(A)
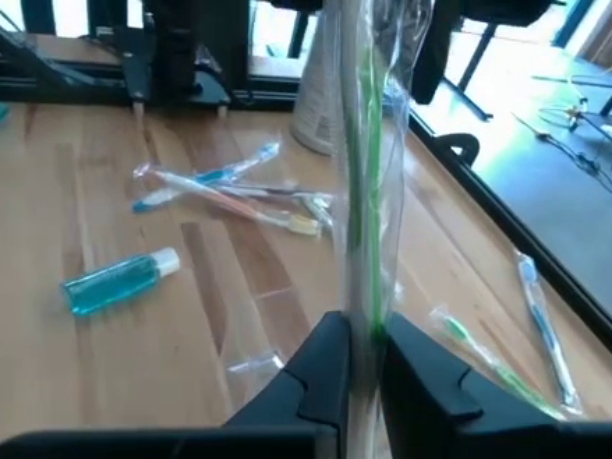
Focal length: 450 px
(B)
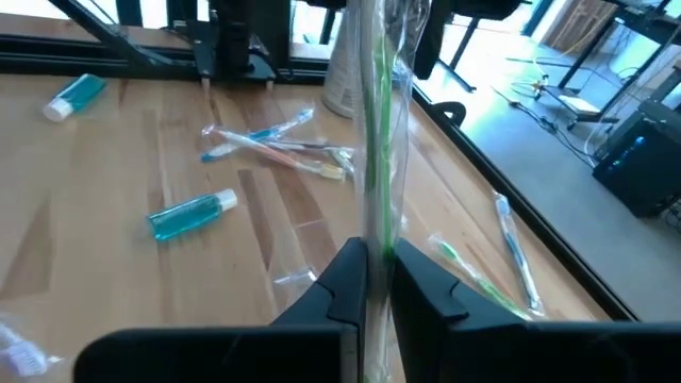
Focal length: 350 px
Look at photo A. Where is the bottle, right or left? left
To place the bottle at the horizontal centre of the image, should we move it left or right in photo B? right
